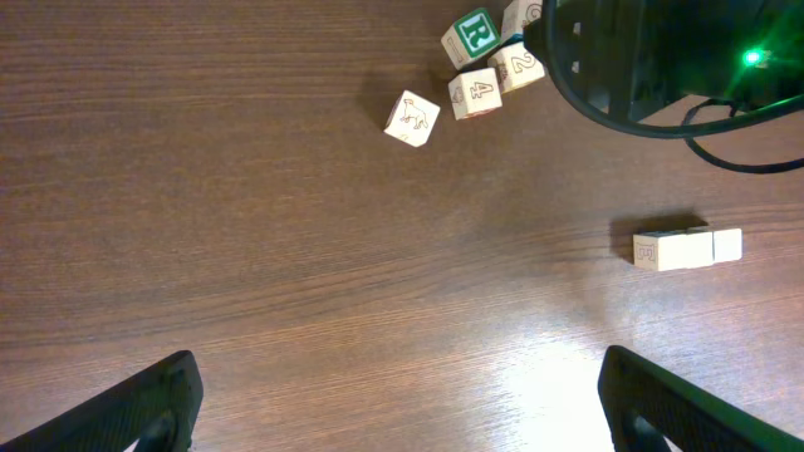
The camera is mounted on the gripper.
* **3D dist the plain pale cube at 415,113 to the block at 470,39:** 7.2 centimeters
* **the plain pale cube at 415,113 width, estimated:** 3.1 centimeters
